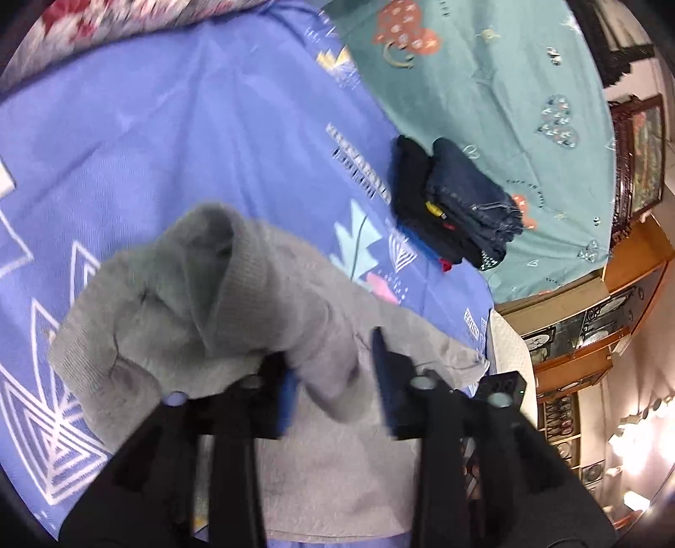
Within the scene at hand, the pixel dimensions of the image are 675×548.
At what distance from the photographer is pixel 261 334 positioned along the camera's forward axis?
0.11 meters

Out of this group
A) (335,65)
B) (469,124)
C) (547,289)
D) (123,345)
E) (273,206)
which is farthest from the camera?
(547,289)

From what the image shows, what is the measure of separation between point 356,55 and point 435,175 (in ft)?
1.12

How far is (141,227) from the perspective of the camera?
5.89 inches

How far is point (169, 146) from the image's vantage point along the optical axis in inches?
7.01

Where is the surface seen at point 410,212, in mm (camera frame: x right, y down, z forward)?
(125, -96, 424)

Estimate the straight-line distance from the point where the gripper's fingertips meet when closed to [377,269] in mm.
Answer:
266

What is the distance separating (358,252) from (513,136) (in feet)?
1.73

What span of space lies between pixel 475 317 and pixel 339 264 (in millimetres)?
649

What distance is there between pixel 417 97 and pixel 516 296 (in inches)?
36.82

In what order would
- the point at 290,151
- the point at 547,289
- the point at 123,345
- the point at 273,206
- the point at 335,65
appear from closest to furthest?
the point at 123,345, the point at 273,206, the point at 290,151, the point at 335,65, the point at 547,289

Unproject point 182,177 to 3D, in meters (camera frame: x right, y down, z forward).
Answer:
(-0.134, -0.079, 0.186)

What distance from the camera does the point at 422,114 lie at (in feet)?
1.67

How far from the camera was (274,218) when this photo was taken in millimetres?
258

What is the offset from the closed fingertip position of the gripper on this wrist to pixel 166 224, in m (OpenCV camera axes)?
(-0.132, -0.069, 0.036)

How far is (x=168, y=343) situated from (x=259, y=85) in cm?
32.9

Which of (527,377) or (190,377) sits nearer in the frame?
(190,377)

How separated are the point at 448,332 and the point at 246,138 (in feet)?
1.83

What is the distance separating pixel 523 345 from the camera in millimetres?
827

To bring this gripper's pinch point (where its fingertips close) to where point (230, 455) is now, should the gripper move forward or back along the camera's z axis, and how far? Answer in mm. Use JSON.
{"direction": "back", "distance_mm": 82}

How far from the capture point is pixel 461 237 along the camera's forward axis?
0.47 metres

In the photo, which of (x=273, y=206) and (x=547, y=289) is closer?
(x=273, y=206)

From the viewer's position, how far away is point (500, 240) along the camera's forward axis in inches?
18.48

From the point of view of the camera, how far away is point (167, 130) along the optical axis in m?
0.18

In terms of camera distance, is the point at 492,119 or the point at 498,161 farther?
the point at 498,161

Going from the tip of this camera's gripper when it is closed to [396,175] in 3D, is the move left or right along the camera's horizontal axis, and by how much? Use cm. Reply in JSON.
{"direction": "right", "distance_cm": 11.9}

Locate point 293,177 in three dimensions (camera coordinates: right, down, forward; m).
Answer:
(-0.052, -0.110, 0.296)
